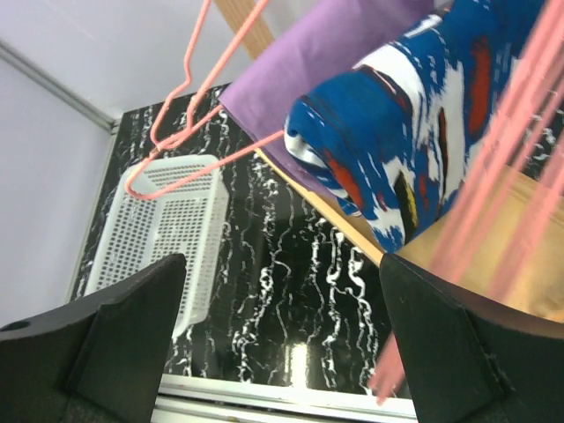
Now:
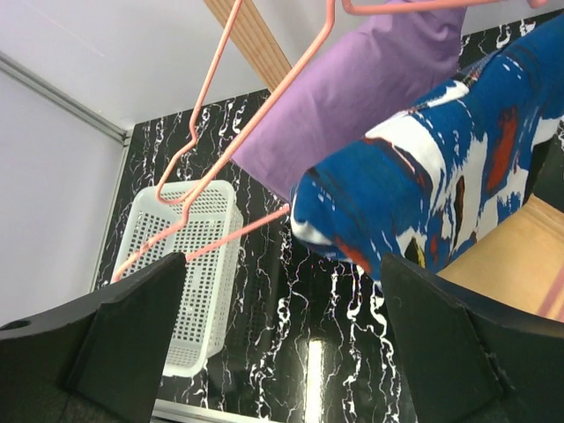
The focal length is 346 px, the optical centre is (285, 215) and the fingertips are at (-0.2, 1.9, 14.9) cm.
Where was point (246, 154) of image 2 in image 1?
[236, 101]
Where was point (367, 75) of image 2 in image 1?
[349, 30]
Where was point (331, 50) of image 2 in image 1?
[316, 8]
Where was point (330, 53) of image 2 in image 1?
[315, 10]
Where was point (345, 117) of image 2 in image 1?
[329, 71]
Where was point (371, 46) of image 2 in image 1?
[352, 3]
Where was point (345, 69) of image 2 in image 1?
[329, 22]
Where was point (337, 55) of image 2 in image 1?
[321, 10]
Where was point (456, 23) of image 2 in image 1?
out of view
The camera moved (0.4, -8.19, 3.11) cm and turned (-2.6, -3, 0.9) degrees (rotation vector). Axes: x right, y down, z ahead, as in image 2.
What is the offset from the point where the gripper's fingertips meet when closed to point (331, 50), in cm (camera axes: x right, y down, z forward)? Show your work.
Match in image 1: (316, 8)
Lens distortion: small
Corrected for the turn = (316, 8) rotated by (2.6, 3, -0.9) degrees = (332, -16)
Disparity in y = -16 - 50 = -66 px
Pixels from centre = -16 - 215 = -231 px
Depth = (focal length × move down - pixels from centre × move ahead) / disparity = (346 × (-8.19) - (-231) × 3.11) / (-66) = (-2833.74 - (-718.41)) / (-66) = -2115.33 / (-66) = 32.1 cm
Right of the camera = (x - centre x) × depth / focal length = (331 - 285) × 32.1 / 346 = 4.3 cm
Down from the camera = (y - centre y) × depth / focal length = (50 - 215) × 32.1 / 346 = -15.3 cm
From the fingertips = (right, down, depth) - fingertips = (4.3, -15.3, 32.1) - (-0.2, 1.9, 14.9) = (4.5, -17.2, 17.2) cm
If I closed now, would that point be between the fingertips? no
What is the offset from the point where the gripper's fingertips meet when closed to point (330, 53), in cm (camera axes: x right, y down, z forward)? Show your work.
Match in image 1: (315, 10)
Lens distortion: small
Corrected for the turn = (315, 10) rotated by (2.6, 3, -0.9) degrees = (331, -14)
Disparity in y = -14 - 53 = -67 px
Pixels from centre = -14 - 215 = -229 px
Depth = (focal length × move down - pixels from centre × move ahead) / disparity = (346 × (-8.19) - (-229) × 3.11) / (-67) = (-2833.74 - (-712.19)) / (-67) = -2121.55 / (-67) = 31.7 cm
Right of the camera = (x - centre x) × depth / focal length = (330 - 285) × 31.7 / 346 = 4.1 cm
Down from the camera = (y - centre y) × depth / focal length = (53 - 215) × 31.7 / 346 = -14.8 cm
From the fingertips = (right, down, depth) - fingertips = (4.1, -14.8, 31.7) - (-0.2, 1.9, 14.9) = (4.3, -16.7, 16.8) cm
If I closed now, would that point be between the fingertips? no
